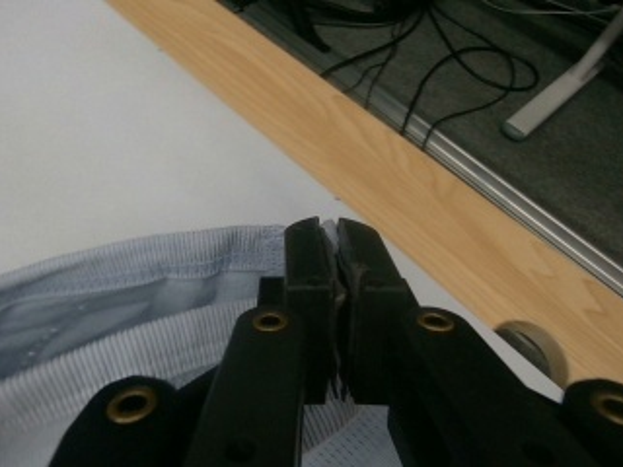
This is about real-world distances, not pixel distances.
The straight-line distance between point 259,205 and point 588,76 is 152.5 cm.
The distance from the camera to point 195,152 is 29.3 cm.
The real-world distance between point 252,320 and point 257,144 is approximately 24.4 cm.
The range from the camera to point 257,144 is 30.3 cm.
